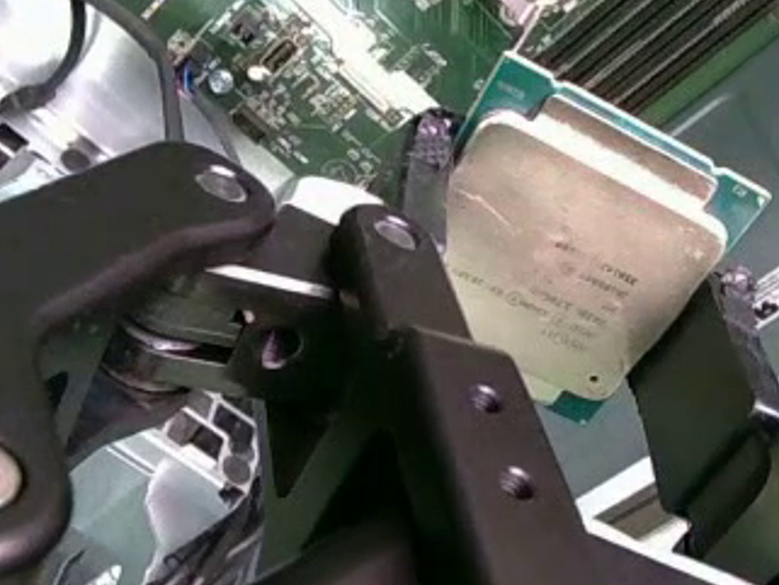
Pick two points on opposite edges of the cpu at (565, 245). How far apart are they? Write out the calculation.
Actual size ≈ 4.2 cm
Edges: (449, 177), (677, 311)
Size in pixels = √((677 − 449)² + (311 − 177)²) = 264 px
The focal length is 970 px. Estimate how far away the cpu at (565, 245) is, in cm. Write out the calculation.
Depth = focal length × actual size / size in pixels = 970 × 4.2 / 264 = 15.4 cm
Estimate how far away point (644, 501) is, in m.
0.217
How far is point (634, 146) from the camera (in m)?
0.146
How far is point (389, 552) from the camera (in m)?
0.076
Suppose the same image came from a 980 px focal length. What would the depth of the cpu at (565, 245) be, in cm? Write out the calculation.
Depth = focal length × actual size / size in pixels = 980 × 4.2 / 264 = 15.6 cm
